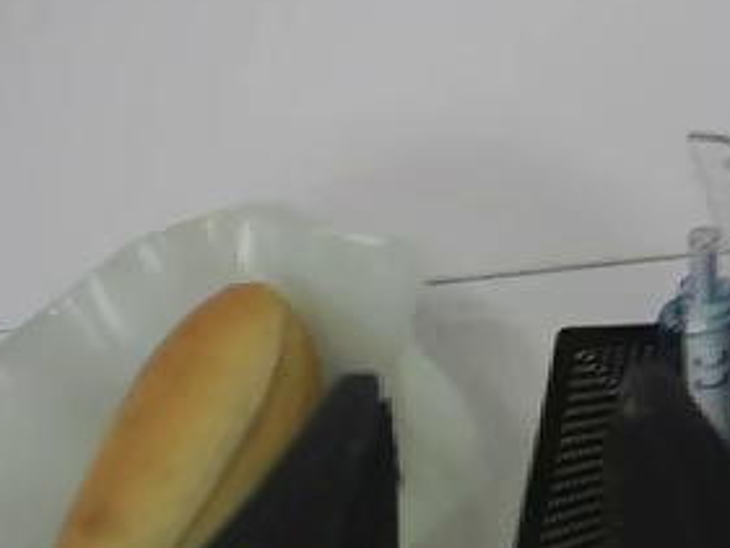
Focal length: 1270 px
Tell me how far into the scene pixel <357, 120> sits, measured from the camera.

Maybe 54.0 cm.

What's the camera's distance to pixel <170, 297>?

Maybe 46.9 cm.

Tell me the distance from the viewpoint to pixel <29, 510>.

Close to 47.1 cm.

How far back from the lens is pixel <461, 344>?

Roughly 43.7 cm.

please estimate depth for pixel <463, 224>

I'd say 46.8 cm.

Let me know whether pixel <16, 29> is farther from the camera than 100 cm. Reply YES or NO.

NO

What's the depth to pixel <107, 32>?

71.1 cm.

